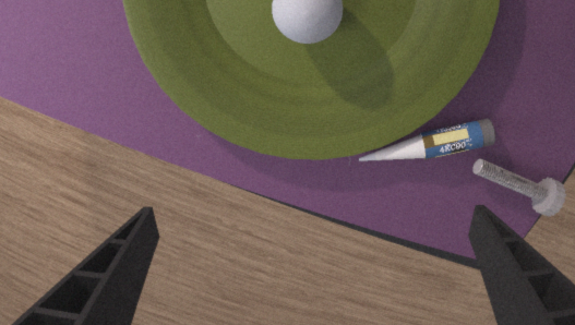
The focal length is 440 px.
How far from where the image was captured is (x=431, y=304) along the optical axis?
152.1cm

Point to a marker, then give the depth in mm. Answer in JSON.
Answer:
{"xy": [440, 142], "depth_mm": 282}

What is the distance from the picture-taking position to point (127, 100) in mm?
297

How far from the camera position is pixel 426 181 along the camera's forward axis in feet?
1.040

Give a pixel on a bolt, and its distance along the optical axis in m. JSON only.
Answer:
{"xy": [541, 193], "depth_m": 0.297}

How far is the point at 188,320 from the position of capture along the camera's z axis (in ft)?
5.304

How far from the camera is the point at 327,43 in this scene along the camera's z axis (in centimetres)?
26.7

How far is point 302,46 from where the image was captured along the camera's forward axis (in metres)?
0.269

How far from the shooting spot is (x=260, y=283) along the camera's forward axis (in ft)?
4.891

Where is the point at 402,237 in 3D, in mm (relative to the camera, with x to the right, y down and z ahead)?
(91, 60, 343)

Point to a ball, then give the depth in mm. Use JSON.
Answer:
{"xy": [307, 9], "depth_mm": 219}

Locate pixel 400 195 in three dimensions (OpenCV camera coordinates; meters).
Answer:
(0.085, 0.025, 0.324)

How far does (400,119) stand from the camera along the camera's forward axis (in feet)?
0.909
